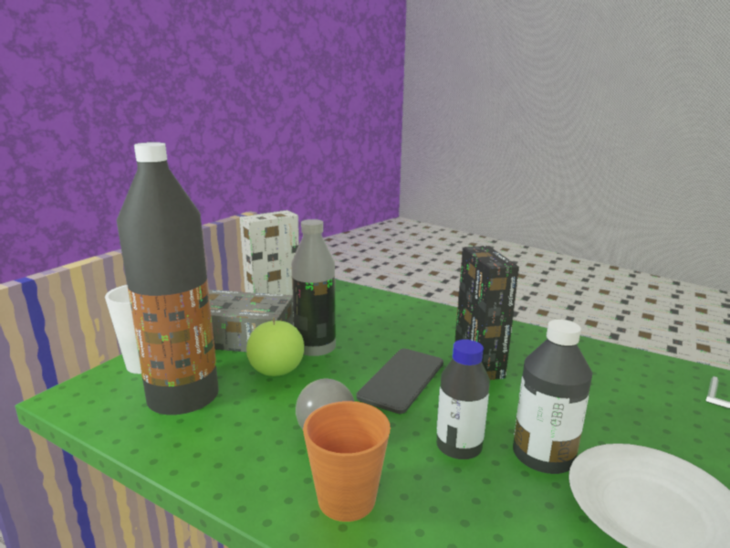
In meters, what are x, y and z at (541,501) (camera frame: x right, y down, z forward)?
(0.170, 0.219, 0.497)

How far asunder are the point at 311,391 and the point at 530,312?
2.440 meters

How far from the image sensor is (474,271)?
684 millimetres

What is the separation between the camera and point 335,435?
0.507 metres

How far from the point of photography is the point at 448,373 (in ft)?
1.758

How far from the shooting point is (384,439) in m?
0.452

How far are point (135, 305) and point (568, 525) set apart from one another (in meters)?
0.494

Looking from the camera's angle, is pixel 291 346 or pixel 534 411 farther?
pixel 291 346

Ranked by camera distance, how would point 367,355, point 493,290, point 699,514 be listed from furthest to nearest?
1. point 367,355
2. point 493,290
3. point 699,514

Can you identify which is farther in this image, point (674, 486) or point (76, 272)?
point (76, 272)

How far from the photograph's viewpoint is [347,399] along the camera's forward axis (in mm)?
560

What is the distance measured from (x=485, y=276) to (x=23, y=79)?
8.540 ft

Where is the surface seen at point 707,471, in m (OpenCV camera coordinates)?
(0.357, 0.206, 0.539)

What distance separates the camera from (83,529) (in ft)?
2.914

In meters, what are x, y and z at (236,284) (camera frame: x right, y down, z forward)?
(-0.274, 0.022, 1.105)

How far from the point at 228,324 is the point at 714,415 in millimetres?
644

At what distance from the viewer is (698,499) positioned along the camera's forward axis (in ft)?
1.614

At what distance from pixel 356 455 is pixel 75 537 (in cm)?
72.0

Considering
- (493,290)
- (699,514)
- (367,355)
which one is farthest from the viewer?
(367,355)

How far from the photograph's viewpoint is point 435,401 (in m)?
0.651

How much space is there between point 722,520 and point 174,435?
551 mm

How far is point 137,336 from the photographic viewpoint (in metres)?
0.596
